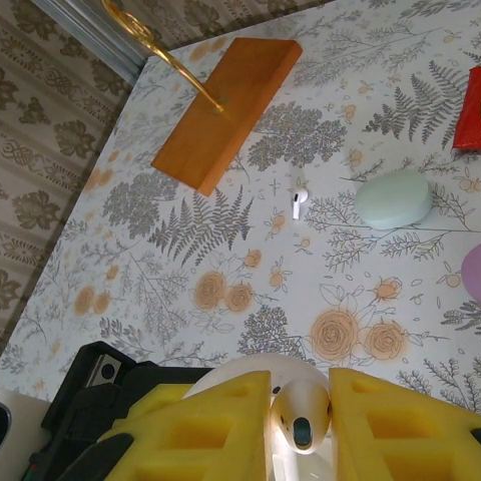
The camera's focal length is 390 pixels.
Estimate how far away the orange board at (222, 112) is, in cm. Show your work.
Physical span ≈ 21.1 cm
Edges: (180, 180), (270, 39)
Span in the image = √((270 − 180)² + (180 − 39)²) = 167 px
Depth = focal length × physical span ÷ span in the image = 390 × 21.1 ÷ 167 = 49.3 cm
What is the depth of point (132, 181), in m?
0.557
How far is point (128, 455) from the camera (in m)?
0.058
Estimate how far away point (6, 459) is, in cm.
12.3
